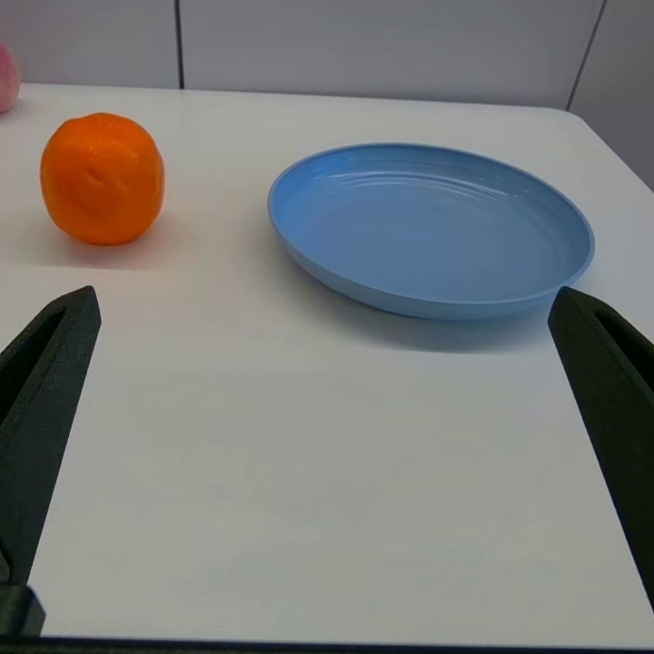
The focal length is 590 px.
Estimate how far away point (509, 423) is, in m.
0.28
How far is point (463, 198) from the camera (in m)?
0.43
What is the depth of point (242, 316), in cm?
33.8
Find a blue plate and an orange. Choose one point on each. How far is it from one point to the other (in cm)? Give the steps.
Blue plate: at (431, 228), depth ≈ 40.0 cm
Orange: at (103, 178), depth ≈ 33.6 cm
Offset in the image plane ≈ 20.6 cm
Depth offset = 40.0 − 33.6 = 6.4 cm
Distance = √(offset in the image plane² + depth offset²) = √(20.6² + 6.4²) = 21.6 cm
